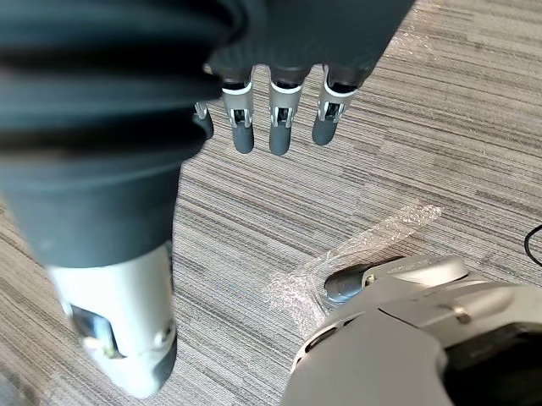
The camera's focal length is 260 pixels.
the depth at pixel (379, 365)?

143 millimetres

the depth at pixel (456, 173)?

533 millimetres

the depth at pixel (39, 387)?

715 millimetres

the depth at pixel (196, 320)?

650 millimetres

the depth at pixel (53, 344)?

736 millimetres

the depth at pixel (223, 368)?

606 millimetres

